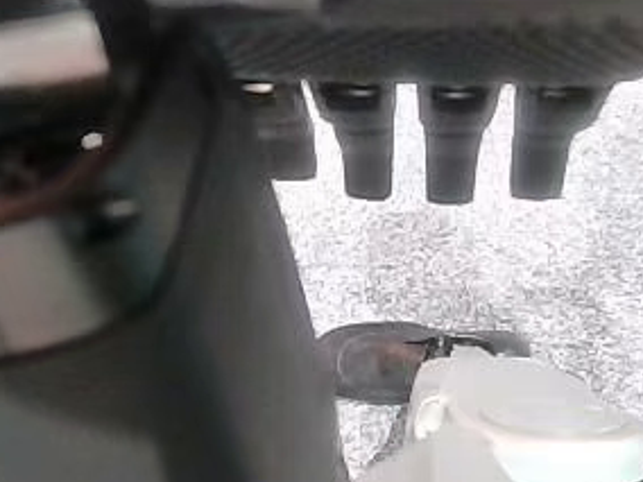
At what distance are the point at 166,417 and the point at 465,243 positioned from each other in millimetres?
532

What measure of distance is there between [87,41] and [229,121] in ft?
0.045

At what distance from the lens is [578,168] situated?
1.888ft

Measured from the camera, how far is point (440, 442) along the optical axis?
22.0 centimetres

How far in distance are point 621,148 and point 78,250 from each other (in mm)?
594

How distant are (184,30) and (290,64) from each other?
0.83 inches

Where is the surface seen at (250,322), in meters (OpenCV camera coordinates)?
(-0.007, 0.008, 0.069)

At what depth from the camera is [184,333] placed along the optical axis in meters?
0.064

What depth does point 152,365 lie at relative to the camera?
0.063m

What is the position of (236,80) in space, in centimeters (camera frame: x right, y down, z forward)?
(-0.8, -1.6, 6.9)

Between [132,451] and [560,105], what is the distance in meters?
0.097

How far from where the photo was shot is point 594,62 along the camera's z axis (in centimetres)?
8.0

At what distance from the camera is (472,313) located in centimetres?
57.3

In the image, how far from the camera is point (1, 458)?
0.065 meters

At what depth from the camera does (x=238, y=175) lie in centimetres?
6.7

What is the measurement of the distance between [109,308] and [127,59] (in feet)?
0.068

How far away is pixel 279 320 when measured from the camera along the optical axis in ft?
0.242

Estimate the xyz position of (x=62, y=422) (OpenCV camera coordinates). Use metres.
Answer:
(-0.022, 0.016, 0.063)
